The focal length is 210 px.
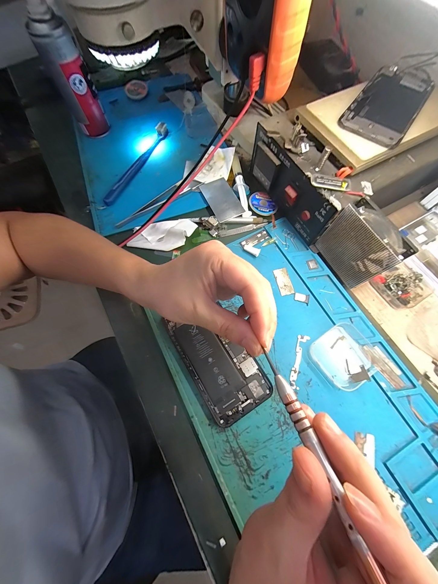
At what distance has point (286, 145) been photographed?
0.825ft

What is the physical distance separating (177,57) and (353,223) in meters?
0.519

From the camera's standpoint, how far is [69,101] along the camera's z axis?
1.169 feet

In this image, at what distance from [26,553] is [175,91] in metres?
0.671

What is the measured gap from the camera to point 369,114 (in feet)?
0.801

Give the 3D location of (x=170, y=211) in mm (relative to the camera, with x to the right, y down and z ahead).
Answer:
(-76, -126, 331)

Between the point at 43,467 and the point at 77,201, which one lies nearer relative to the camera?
the point at 43,467

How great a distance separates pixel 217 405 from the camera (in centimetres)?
23.6

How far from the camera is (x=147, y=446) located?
380 mm

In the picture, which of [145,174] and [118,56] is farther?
[145,174]

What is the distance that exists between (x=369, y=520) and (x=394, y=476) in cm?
19.5

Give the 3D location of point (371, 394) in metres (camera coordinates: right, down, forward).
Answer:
(0.175, 0.118, 0.243)

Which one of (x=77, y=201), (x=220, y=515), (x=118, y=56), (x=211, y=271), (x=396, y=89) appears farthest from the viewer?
(x=77, y=201)

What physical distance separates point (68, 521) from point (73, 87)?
0.557 meters

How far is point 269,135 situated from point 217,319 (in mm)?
252

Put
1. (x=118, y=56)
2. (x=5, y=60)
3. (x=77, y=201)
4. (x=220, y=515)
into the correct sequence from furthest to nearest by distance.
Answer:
1. (x=5, y=60)
2. (x=77, y=201)
3. (x=118, y=56)
4. (x=220, y=515)

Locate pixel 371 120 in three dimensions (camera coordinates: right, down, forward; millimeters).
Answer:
(175, -197, 242)

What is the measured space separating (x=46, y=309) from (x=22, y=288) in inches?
5.41

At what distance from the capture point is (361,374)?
0.802ft

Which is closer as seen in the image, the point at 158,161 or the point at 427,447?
the point at 427,447

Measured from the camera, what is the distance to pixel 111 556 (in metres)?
0.341

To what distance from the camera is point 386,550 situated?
0.081 metres

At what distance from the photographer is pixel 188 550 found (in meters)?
0.367
